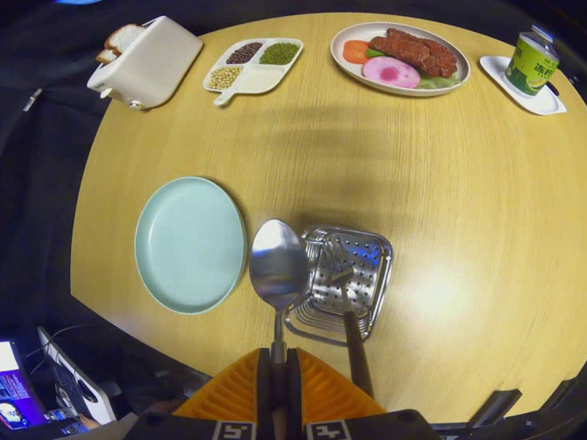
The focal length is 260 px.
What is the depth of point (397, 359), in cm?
25.5
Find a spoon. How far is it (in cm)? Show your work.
Position in the image: (280, 269)
Opposite edges: (259, 296), (307, 283)
Span in the image = √((307 − 259)² + (296 − 283)²) = 50 px
Actual span ≈ 2.9 cm
Depth = focal length × actual span / span in the image = 260 × 2.9 / 50 = 15.1 cm
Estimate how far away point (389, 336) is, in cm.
26.0
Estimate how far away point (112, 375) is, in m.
0.793
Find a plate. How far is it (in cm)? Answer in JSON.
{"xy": [191, 233], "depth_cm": 35.5}
